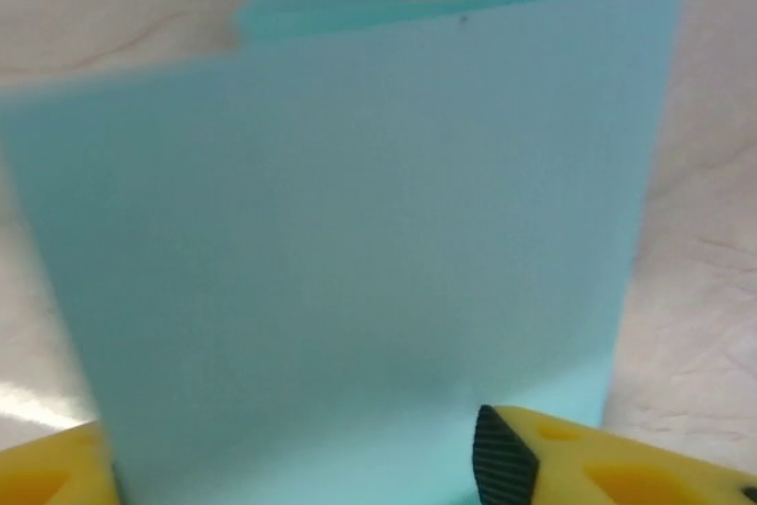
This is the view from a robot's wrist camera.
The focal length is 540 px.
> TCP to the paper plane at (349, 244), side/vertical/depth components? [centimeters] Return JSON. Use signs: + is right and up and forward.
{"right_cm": 0.4, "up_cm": 3.5, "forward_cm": 0.4}
